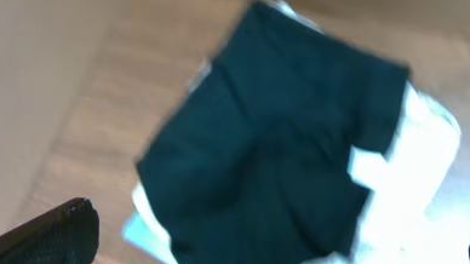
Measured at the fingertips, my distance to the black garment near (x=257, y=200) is 27.3 cm.
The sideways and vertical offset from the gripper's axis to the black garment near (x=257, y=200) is 2.7 cm to the left and 18.1 cm down.
